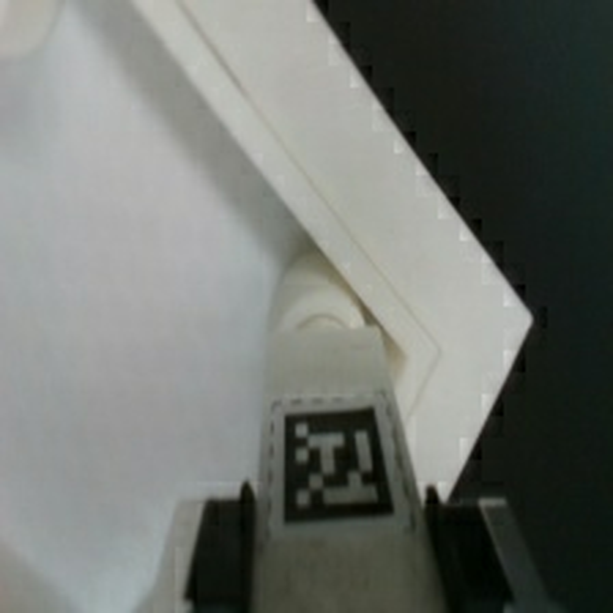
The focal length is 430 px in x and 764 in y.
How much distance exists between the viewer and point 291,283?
0.140 m

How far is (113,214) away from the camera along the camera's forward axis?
0.142 m

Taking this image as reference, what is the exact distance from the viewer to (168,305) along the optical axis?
14.8 centimetres

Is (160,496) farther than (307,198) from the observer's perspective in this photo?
Yes

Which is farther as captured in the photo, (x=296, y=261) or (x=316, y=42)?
(x=296, y=261)

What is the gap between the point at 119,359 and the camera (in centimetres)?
15.1

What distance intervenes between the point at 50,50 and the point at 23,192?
0.091ft

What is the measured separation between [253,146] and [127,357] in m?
0.069

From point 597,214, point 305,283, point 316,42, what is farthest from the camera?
point 597,214

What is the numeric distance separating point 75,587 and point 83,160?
0.303 feet

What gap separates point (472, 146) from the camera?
148 mm

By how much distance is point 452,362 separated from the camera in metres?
0.132

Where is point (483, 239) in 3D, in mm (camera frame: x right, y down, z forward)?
(61, -12, 154)

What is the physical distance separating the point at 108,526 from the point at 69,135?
0.081 metres

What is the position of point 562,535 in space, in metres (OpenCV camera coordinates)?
(0.103, 0.054, 0.178)

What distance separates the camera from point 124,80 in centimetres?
13.5

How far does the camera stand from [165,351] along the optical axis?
0.151 metres
